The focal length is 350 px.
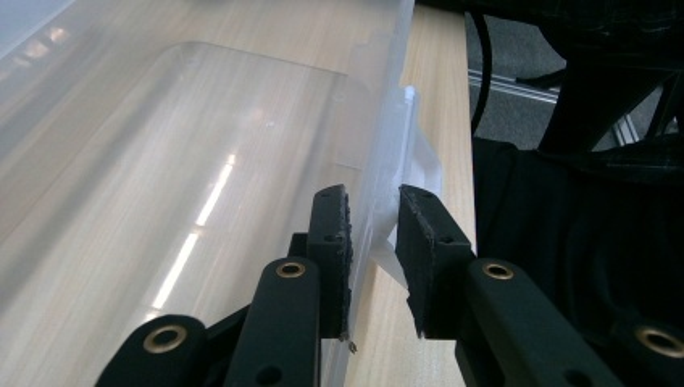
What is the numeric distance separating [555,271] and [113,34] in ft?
1.373

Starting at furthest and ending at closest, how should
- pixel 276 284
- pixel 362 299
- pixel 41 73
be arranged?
pixel 41 73
pixel 362 299
pixel 276 284

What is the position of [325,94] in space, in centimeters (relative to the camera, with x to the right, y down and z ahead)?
(-1.4, -7.9, 27.7)

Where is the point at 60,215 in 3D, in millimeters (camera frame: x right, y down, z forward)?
(-163, 12, 200)

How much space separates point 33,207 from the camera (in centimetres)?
20.1

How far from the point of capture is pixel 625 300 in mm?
266

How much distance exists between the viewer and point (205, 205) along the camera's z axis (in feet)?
0.704

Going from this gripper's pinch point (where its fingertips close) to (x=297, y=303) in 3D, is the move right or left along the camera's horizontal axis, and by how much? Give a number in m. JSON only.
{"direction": "left", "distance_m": 0.017}

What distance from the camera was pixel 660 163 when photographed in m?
0.296

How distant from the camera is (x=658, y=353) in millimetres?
52

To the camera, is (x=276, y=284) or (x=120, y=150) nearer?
(x=276, y=284)

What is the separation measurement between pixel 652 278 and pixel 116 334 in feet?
1.174

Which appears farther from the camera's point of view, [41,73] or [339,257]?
[41,73]

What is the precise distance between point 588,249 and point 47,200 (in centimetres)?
39.6

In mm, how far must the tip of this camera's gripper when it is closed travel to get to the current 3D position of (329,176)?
125

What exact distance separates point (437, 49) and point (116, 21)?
285 mm

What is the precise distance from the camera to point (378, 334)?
0.186 metres

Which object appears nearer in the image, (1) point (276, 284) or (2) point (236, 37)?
(1) point (276, 284)

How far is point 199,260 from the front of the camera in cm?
19.6

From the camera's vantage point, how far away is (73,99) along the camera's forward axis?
0.808 feet

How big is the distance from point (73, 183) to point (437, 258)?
0.756 feet

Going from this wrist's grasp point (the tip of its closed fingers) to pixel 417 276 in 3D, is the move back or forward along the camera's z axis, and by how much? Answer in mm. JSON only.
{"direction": "back", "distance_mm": 28}

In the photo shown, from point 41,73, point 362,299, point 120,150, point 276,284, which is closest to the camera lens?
point 276,284

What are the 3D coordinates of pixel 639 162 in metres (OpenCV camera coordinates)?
(0.264, -0.028, 0.308)

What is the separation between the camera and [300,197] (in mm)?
225

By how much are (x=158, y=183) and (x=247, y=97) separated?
0.092 metres

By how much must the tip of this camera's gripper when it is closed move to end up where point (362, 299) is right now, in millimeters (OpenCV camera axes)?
(2, 52, 83)
